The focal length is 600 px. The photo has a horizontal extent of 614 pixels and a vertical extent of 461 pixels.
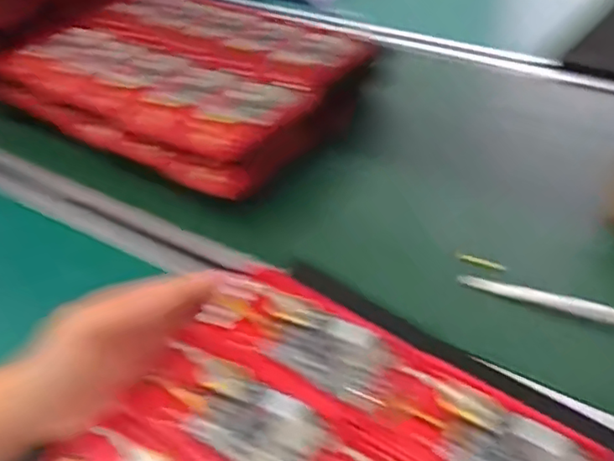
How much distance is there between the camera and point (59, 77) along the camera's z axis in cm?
63.3

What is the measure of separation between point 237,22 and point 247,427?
527mm

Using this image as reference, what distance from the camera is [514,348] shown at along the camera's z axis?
0.556 meters

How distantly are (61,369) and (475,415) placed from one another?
0.231 meters

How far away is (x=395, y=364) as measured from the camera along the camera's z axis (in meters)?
0.363

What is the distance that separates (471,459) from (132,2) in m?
0.689

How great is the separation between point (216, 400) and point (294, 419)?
0.155ft

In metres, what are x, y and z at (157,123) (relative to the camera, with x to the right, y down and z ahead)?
(-0.137, -0.099, 0.558)

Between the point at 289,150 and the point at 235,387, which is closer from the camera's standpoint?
the point at 235,387

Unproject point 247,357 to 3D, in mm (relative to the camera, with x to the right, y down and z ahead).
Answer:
(-36, 78, 375)

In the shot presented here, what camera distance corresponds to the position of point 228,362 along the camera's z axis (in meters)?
0.374

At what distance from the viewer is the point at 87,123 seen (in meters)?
0.603

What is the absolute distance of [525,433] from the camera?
0.327 meters

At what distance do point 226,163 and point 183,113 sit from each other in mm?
80

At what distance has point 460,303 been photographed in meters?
0.579

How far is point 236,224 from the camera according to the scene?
1.888 ft

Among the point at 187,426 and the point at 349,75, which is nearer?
the point at 187,426

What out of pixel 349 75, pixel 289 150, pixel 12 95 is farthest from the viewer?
pixel 12 95

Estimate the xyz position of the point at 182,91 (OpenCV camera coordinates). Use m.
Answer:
(-0.119, -0.132, 0.579)

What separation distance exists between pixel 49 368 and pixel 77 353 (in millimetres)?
18

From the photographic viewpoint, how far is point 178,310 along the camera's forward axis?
0.394 metres

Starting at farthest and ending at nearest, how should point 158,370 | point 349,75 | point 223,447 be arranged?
1. point 349,75
2. point 158,370
3. point 223,447

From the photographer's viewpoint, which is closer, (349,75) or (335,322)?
(335,322)
